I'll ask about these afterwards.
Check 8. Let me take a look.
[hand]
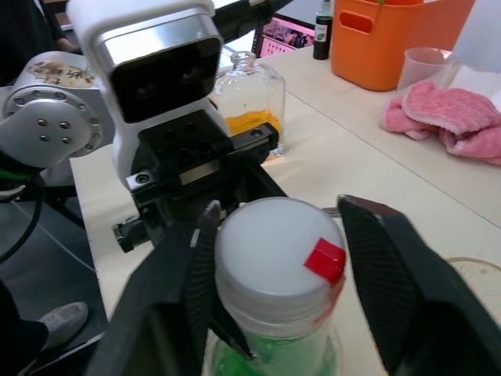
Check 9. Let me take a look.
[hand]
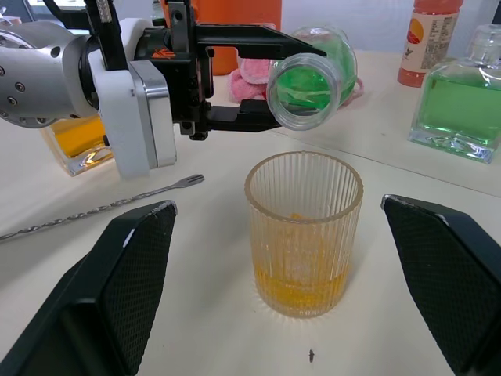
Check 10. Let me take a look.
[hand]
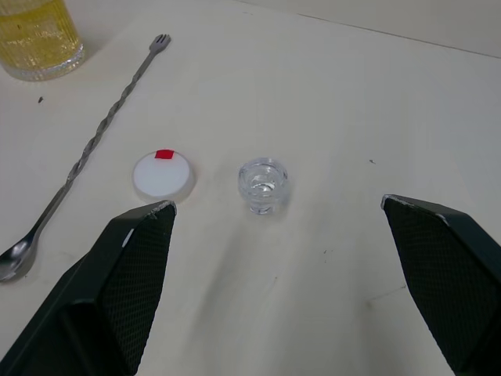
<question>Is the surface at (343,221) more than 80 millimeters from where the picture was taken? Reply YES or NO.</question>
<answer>YES.</answer>
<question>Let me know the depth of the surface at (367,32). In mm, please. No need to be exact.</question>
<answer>319</answer>
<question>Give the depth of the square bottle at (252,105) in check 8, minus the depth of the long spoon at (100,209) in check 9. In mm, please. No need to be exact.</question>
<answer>60</answer>
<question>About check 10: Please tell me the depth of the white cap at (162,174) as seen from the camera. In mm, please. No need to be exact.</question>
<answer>188</answer>
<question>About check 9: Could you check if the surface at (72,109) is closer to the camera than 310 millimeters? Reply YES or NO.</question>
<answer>YES.</answer>
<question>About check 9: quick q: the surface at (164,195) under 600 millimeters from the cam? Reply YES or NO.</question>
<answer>YES.</answer>
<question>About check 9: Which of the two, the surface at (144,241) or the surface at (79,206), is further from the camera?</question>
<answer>surface at (79,206)</answer>
